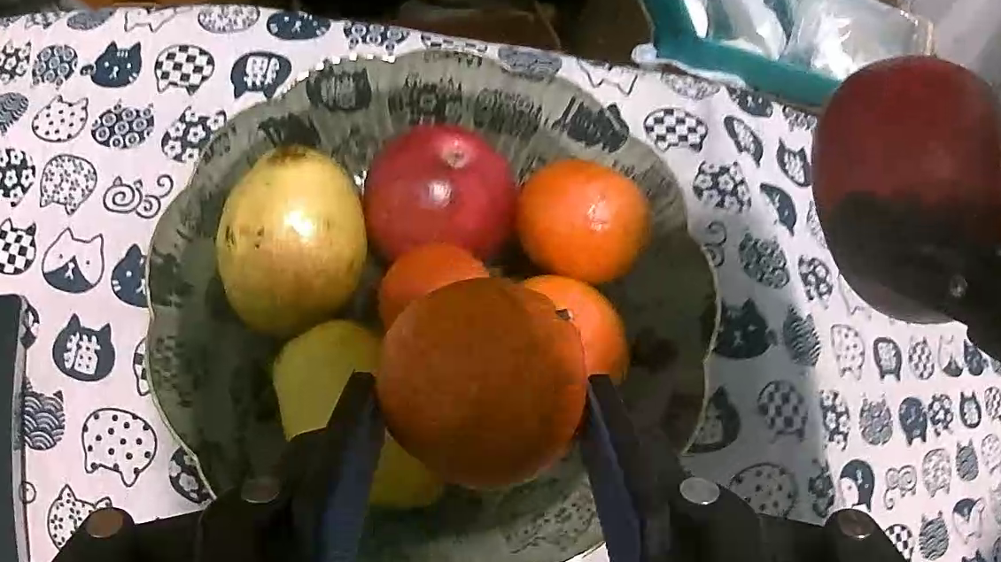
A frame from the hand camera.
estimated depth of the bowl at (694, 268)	23 centimeters
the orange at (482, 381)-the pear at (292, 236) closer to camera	the orange
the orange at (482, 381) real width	4 centimeters
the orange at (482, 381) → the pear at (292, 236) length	13 centimeters
